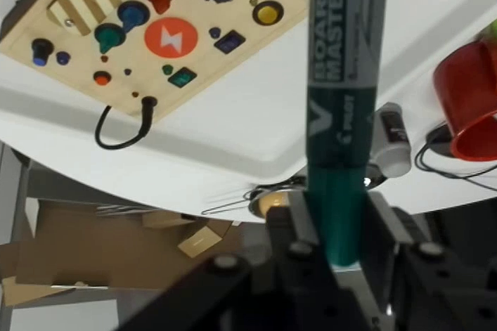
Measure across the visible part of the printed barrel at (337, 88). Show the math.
Actual size ≈ 1.9 cm
Opposite edges: (307, 87), (376, 91)
Apparent size = √((376 - 307)² + (91 - 87)²) = 69 px
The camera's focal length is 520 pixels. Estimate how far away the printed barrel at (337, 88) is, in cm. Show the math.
Distance = focal length × actual size / apparent size = 520 × 1.9 / 69 = 14.3 cm
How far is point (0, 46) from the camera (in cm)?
38.2
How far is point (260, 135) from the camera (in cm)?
55.5
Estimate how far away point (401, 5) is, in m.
0.415
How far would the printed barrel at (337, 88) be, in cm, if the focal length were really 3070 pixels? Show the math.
Distance = focal length × actual size / apparent size = 3070 × 1.9 / 69 = 84.5 cm
